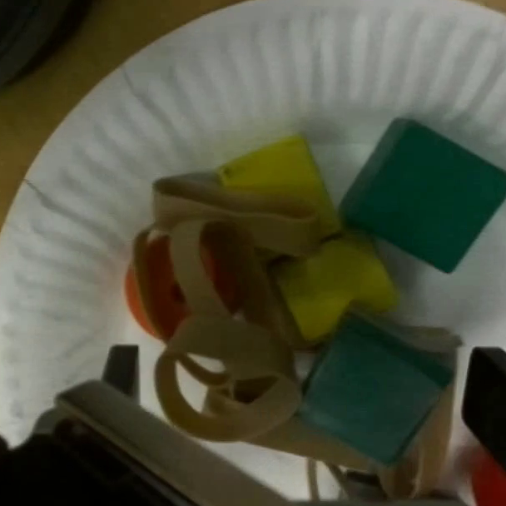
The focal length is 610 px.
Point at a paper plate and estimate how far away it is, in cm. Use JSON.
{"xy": [370, 55], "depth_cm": 18.2}
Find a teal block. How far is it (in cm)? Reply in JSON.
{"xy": [378, 389], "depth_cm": 16.5}
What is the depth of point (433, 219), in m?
0.170
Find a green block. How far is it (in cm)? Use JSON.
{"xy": [429, 199], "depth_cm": 16.9}
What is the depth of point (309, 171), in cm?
18.4
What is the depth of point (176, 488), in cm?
8.7
